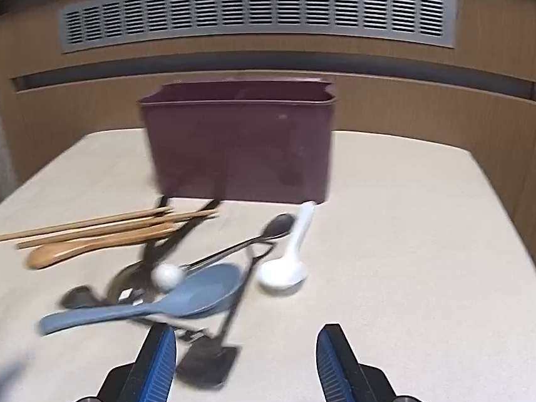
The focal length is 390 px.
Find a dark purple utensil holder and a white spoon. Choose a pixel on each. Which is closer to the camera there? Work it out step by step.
Dark purple utensil holder: at (254, 141), depth ≈ 33.8 cm
White spoon: at (282, 273), depth ≈ 28.3 cm
Depths: 28.3 < 33.8
Closer to the camera: white spoon
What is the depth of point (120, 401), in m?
0.078
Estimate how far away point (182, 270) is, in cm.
29.0
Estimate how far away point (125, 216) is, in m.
0.364
